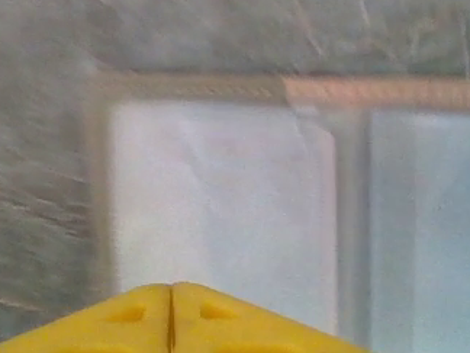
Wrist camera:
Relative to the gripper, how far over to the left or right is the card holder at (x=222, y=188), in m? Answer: For the card holder at (x=222, y=188): 0.013 m to the right.
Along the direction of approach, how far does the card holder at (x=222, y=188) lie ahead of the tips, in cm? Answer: About 5.3 cm.
